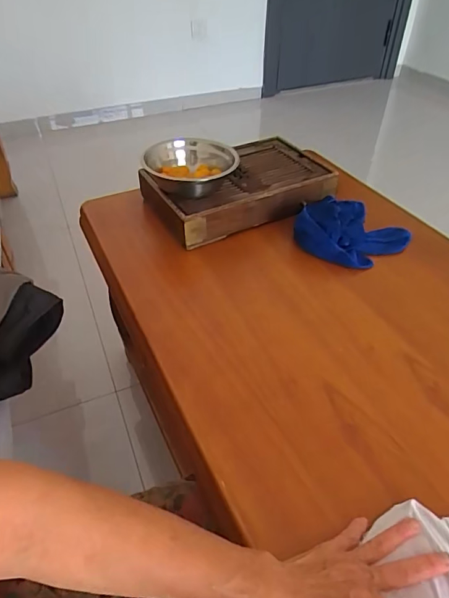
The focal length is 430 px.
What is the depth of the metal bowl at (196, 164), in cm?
76.6
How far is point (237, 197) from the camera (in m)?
0.770
